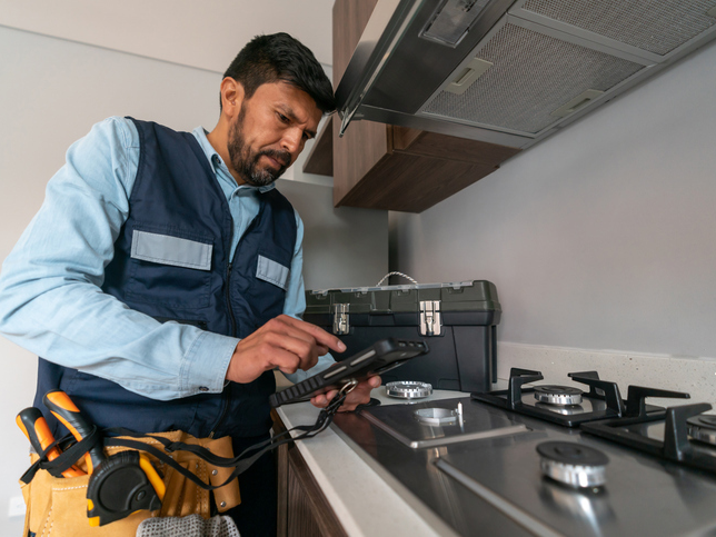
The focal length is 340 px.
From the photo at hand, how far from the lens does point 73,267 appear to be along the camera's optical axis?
565 millimetres

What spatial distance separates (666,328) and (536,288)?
0.31 metres

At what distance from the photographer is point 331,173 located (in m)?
1.85

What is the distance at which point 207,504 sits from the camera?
65 cm

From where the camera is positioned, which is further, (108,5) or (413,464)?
(108,5)

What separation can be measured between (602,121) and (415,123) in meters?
0.42

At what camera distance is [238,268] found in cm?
83

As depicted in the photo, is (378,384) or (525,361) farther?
(525,361)

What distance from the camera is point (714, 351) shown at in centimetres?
57

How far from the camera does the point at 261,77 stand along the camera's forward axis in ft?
2.84

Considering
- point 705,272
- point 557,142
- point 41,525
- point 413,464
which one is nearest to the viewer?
point 413,464

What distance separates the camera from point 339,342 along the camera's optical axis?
57cm

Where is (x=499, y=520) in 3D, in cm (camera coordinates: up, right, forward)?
(-20, 11, 27)

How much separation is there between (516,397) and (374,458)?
33 centimetres

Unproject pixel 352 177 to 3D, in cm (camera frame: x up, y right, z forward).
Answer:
(34, -2, 124)

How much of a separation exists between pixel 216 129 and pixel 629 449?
1.11m

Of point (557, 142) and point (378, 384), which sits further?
point (557, 142)

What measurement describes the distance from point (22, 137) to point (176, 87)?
0.74 m

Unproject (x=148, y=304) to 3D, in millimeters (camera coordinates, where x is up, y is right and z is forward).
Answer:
(-73, -428, 682)

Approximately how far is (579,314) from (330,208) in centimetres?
103

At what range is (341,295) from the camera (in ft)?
3.71

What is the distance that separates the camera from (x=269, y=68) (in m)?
0.86

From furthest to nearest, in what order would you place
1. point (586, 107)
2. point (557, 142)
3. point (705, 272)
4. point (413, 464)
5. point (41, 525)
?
point (557, 142) > point (586, 107) > point (705, 272) > point (41, 525) > point (413, 464)
